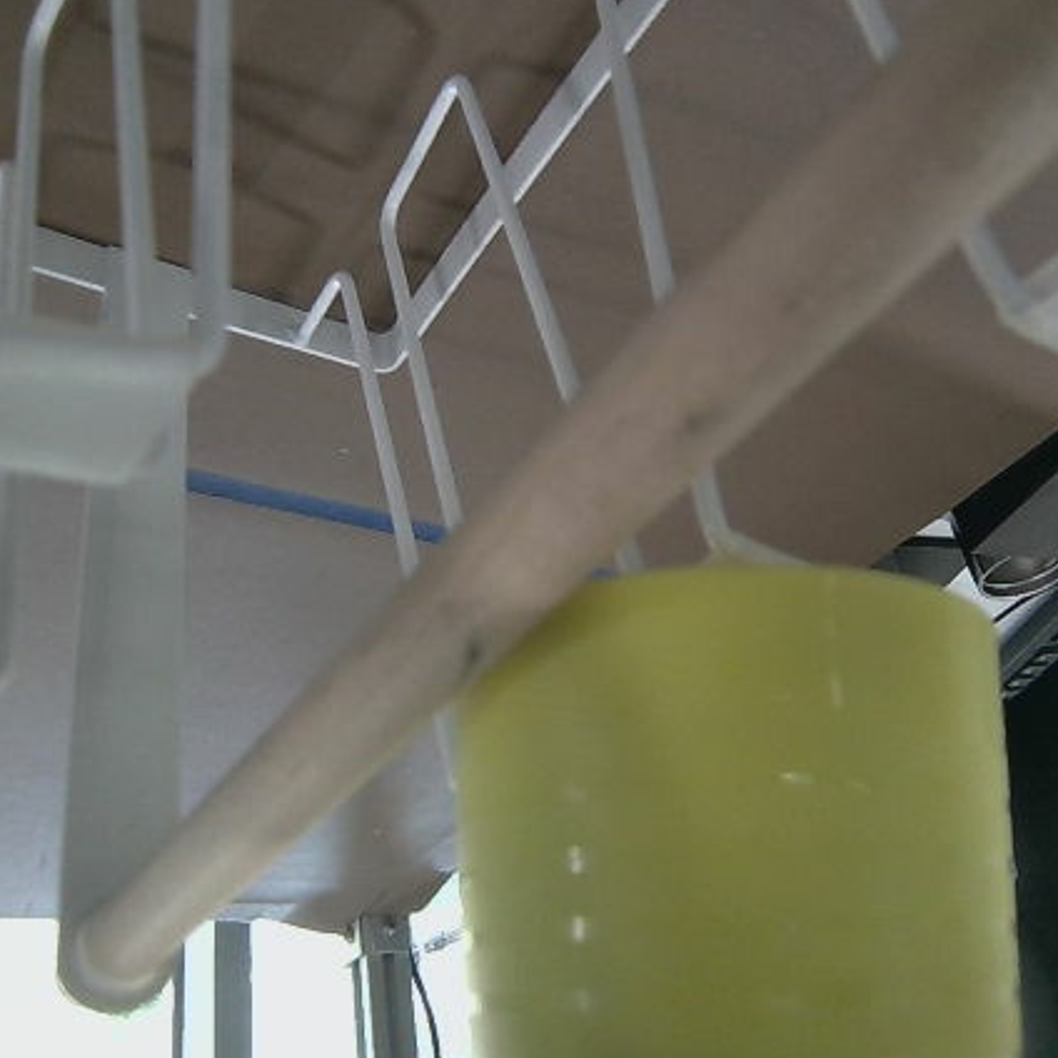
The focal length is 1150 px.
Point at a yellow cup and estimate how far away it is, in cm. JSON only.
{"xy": [734, 782], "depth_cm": 10.7}
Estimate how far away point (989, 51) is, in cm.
7.7
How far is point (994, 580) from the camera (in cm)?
63.1
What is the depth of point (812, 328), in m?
0.091
